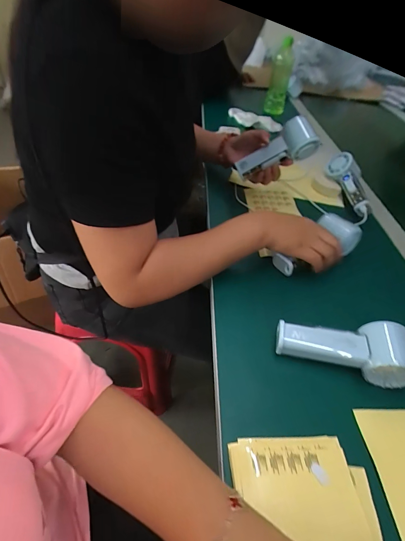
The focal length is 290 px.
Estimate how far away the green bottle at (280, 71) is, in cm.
93.9
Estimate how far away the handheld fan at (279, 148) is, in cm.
54.4
